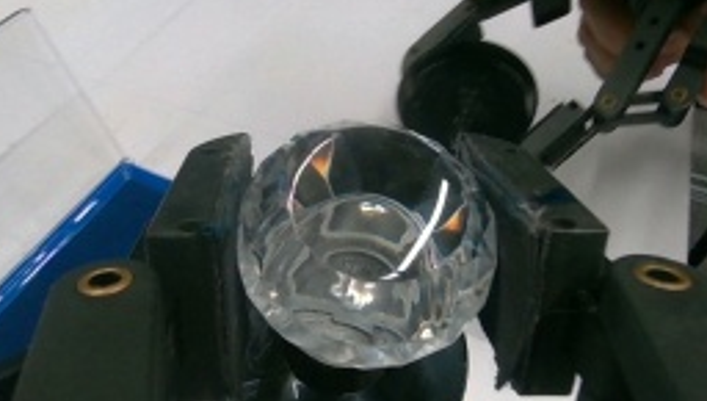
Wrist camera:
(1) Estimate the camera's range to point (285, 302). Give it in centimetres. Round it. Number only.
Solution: 9
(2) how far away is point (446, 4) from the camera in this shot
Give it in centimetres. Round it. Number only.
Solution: 46
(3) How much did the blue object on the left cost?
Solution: The photo can't show what the blue object cost.
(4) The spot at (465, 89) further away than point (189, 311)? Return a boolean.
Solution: True
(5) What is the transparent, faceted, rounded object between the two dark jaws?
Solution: A clear glass or crystal-like piece
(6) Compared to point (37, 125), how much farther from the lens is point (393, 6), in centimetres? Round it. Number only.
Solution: 18
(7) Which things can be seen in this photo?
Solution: A clear faceted object, dark gripper jaws, a blue object with a clear panel, a round black object, black jointed linkages and part of a hand on a pale surface.
